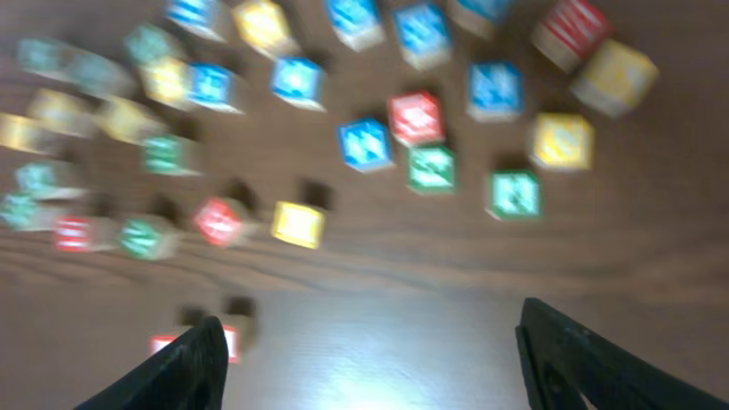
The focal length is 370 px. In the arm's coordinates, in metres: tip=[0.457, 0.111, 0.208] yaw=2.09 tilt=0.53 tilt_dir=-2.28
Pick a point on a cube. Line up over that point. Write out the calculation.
Cube: at (422, 27)
Where the gripper would land: (412, 262)
Error right in the image ≈ 0.010 m
Error up in the image ≈ 0.177 m
Image right, in the arm's axes = (cos(yaw), sin(yaw)) = (cos(2.09), sin(2.09)) = (-0.496, 0.868)
Image up, in the arm's axes = (-sin(yaw), cos(yaw)) = (-0.868, -0.496)
Move = error right * image right + error up * image up = 0.010 * (-0.496, 0.868) + 0.177 * (-0.868, -0.496) = (-0.159, -0.079) m
Target = tip + move = (0.457, 0.111) + (-0.159, -0.079) = (0.298, 0.032) m
Distance to move = sqrt((-0.159)^2 + (-0.079)^2) = 0.178 m
Lined up before the move (within 0.02 m)? 0.178 >= 0.02, so no
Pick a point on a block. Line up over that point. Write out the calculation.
Block: at (616, 80)
Where the gripper would land: (412, 262)
Error right in the image ≈ 0.140 m
Error up in the image ≈ 0.128 m
Image right, in the arm's axes = (cos(yaw), sin(yaw)) = (cos(2.09), sin(2.09)) = (-0.496, 0.868)
Image up, in the arm's axes = (-sin(yaw), cos(yaw)) = (-0.868, -0.496)
Move = error right * image right + error up * image up = 0.140 * (-0.496, 0.868) + 0.128 * (-0.868, -0.496) = (-0.181, 0.058) m
Target = tip + move = (0.457, 0.111) + (-0.181, 0.058) = (0.276, 0.169) m
Distance to move = sqrt((-0.181)^2 + 0.058^2) = 0.190 m
Lined up before the move (within 0.02 m)? 0.190 >= 0.02, so no
